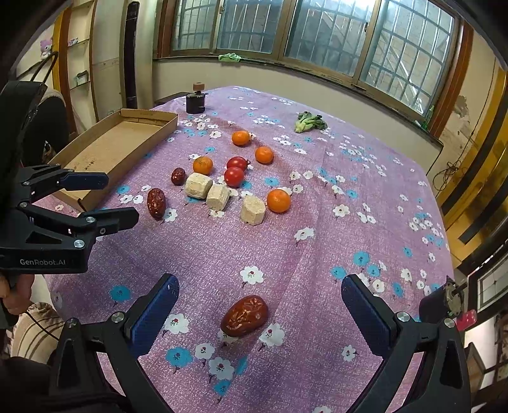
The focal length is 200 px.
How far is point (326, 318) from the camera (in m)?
0.188
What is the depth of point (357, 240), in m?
0.260
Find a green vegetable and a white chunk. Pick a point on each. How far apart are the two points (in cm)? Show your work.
Green vegetable: pixel (305, 122), depth ~ 49.5 cm
White chunk: pixel (198, 184), depth ~ 25.3 cm
Gap across the image ~ 31.1 cm
Depth gap = 49.5 - 25.3 = 24.2 cm
Total distance = sqrt(gap across the image**2 + depth gap**2) = sqrt(31.1**2 + 24.2**2) = 39.4 cm
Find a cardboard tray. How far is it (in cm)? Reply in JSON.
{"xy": [115, 144], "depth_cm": 32.8}
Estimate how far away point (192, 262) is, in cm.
20.7
